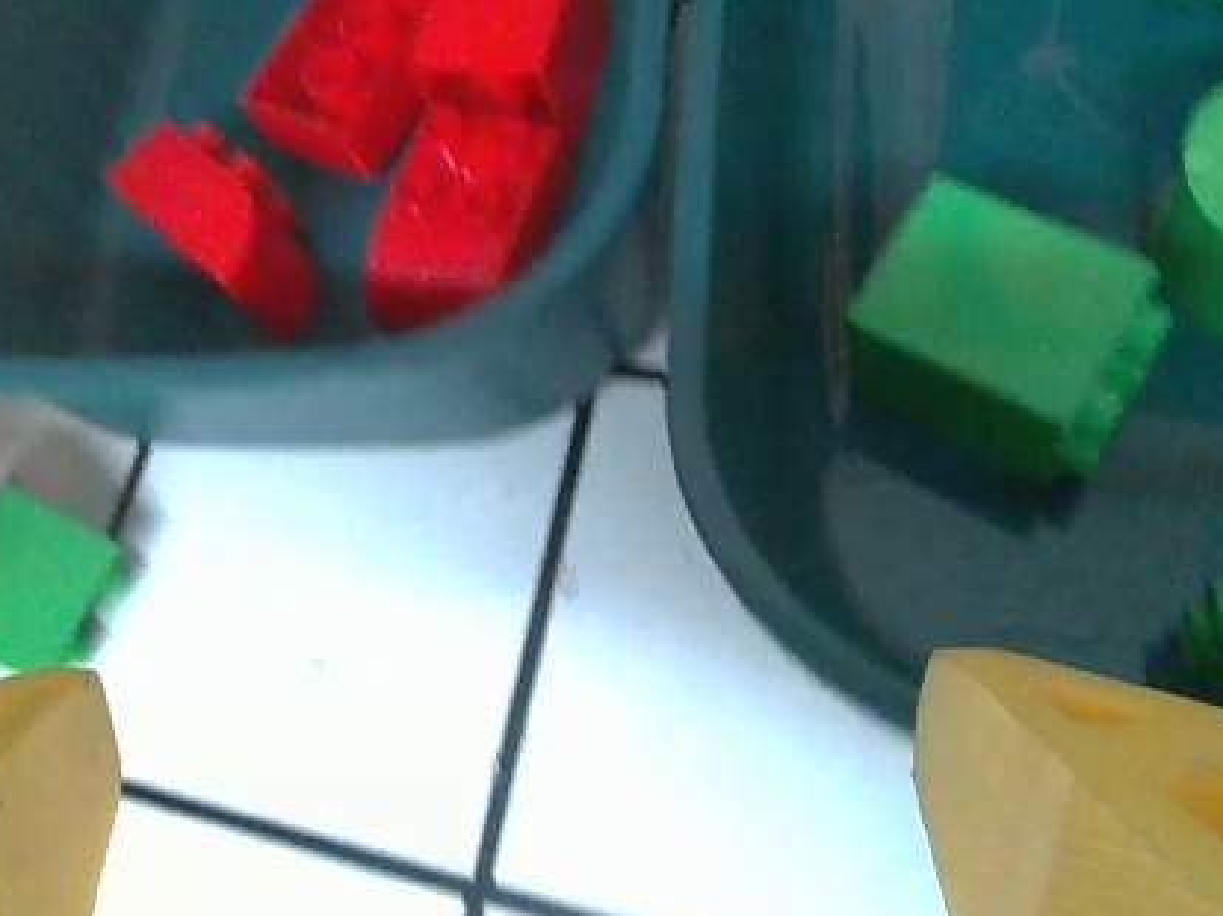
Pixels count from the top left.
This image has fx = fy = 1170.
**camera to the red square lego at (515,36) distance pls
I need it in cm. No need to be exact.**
25 centimeters.

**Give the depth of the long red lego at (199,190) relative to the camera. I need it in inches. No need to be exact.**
10 inches.

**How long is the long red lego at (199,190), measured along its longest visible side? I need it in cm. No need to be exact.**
5 centimeters.

